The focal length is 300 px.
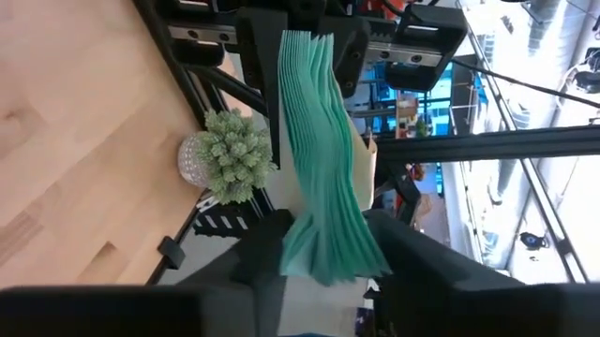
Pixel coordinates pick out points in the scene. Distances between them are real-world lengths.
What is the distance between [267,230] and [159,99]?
44.4 cm

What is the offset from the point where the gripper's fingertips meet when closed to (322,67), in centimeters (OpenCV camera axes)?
(-0.2, -5.9, 0.9)

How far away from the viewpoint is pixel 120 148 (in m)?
0.395

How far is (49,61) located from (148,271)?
0.287 m

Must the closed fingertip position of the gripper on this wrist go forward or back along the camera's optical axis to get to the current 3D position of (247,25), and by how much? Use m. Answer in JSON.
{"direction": "forward", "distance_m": 0.058}

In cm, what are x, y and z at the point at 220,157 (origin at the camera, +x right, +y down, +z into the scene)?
(-11.8, -2.0, 43.9)

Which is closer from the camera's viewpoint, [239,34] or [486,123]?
[239,34]

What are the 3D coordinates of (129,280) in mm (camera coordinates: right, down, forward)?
(-229, 145, 401)

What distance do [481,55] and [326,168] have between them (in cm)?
502.7

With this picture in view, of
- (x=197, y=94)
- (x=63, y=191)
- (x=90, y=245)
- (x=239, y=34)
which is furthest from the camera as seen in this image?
(x=197, y=94)

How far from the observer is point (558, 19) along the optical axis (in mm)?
3265

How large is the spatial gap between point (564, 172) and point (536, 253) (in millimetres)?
1074

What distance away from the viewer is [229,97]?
1.978ft

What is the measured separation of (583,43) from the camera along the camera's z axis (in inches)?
118.82

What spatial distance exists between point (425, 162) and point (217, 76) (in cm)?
35.7

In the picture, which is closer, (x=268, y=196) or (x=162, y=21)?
(x=162, y=21)

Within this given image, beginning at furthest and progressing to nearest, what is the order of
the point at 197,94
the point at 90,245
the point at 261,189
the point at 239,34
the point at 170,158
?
the point at 261,189, the point at 197,94, the point at 170,158, the point at 90,245, the point at 239,34

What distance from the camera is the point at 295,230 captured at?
0.094 m

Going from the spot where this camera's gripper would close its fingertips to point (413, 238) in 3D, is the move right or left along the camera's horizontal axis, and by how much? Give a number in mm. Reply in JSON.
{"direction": "right", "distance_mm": 20}

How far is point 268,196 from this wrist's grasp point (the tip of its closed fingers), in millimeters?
660

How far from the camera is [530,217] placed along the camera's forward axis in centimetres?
374.5

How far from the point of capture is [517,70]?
3.717 metres

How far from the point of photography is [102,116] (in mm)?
373

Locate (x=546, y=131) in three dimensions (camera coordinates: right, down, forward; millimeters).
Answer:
(352, -58, 434)

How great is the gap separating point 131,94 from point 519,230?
466.1 cm

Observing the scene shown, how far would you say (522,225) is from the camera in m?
3.821
